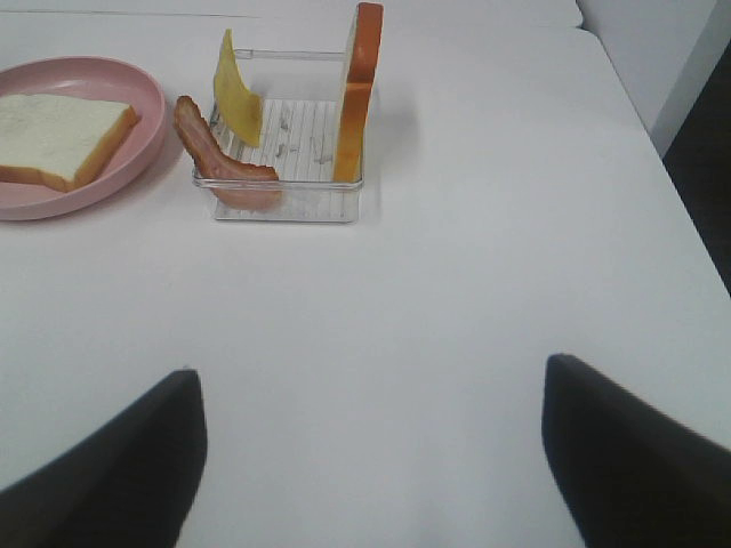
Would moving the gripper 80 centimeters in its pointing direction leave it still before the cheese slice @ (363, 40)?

No.

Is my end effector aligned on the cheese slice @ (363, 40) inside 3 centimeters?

No.

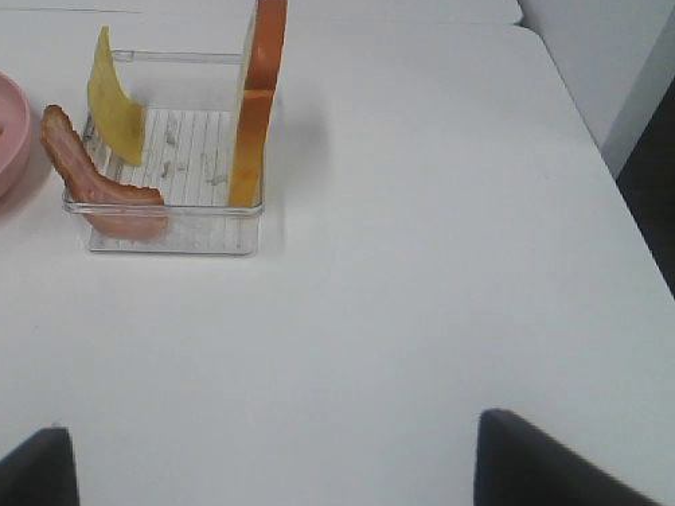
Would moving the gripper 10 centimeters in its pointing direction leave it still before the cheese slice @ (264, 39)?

Yes.

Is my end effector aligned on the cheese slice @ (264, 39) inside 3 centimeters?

No.

